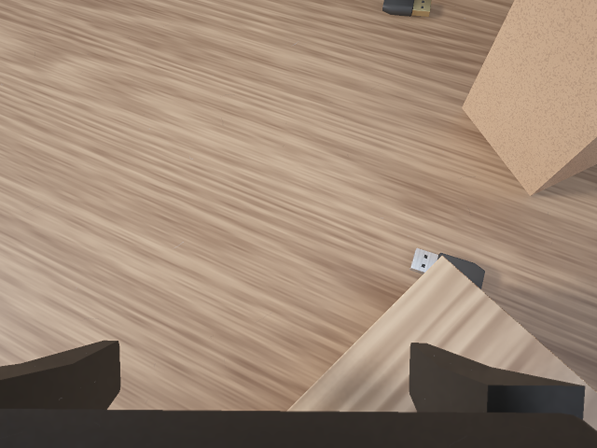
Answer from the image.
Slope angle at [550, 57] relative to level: 90 deg
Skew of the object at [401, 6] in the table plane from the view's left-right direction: 12 deg
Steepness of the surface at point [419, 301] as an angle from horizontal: 0 deg
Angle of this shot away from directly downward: 21 deg
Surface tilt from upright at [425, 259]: 90 deg
